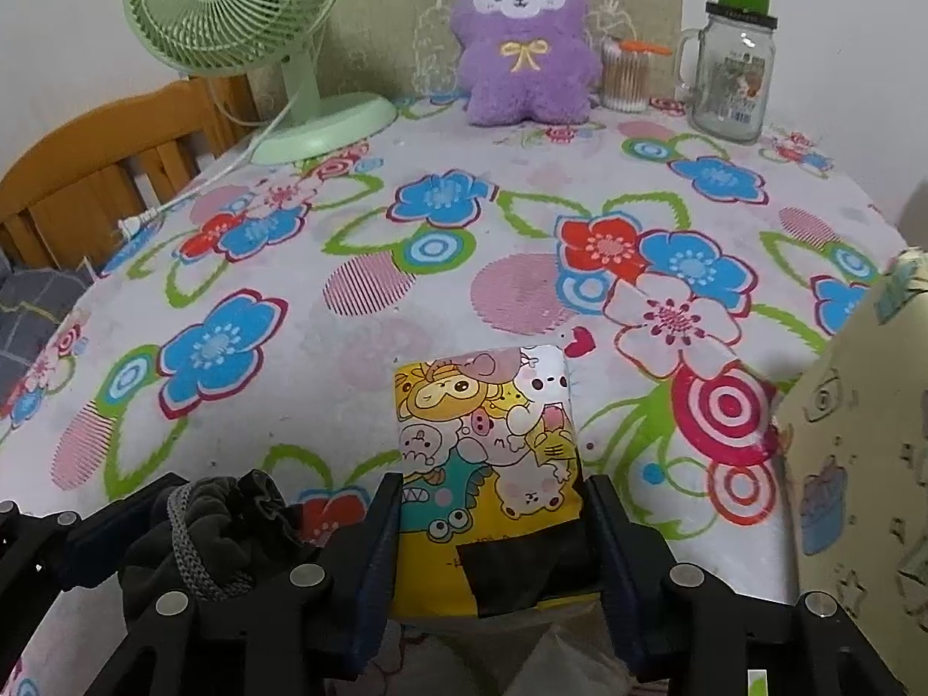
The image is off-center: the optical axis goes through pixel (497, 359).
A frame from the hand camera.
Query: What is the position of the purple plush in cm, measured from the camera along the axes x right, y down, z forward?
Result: (3.2, -28.6, 36.3)
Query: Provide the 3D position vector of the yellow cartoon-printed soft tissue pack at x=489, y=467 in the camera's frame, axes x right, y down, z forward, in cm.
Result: (-0.2, 2.4, 11.3)
